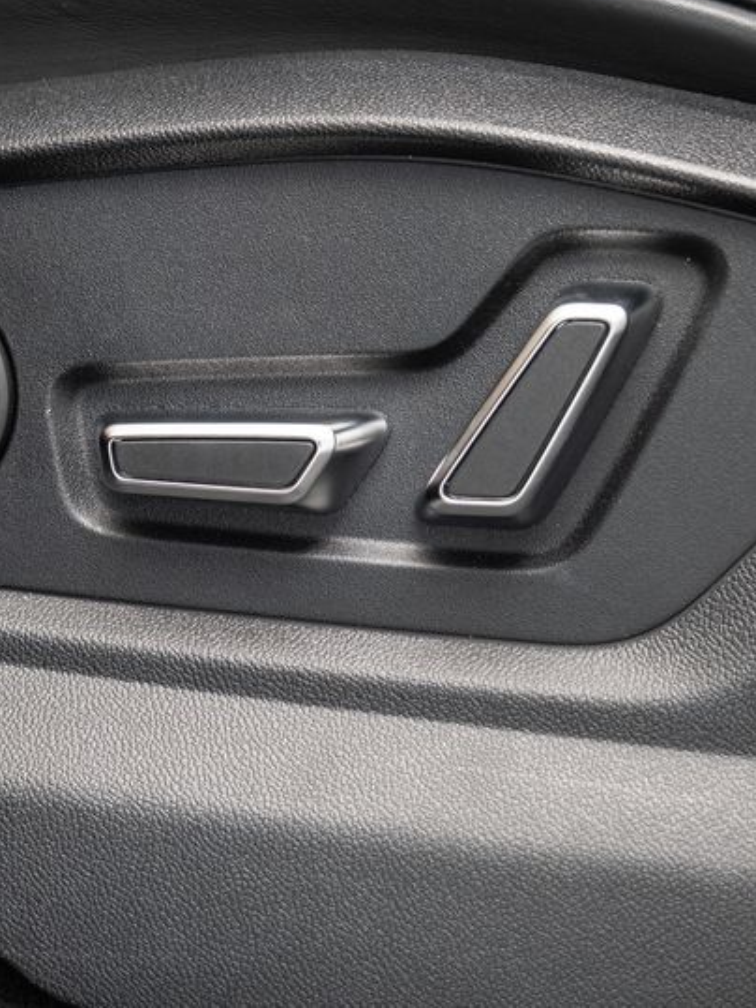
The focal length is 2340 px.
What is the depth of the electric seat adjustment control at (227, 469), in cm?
46.7
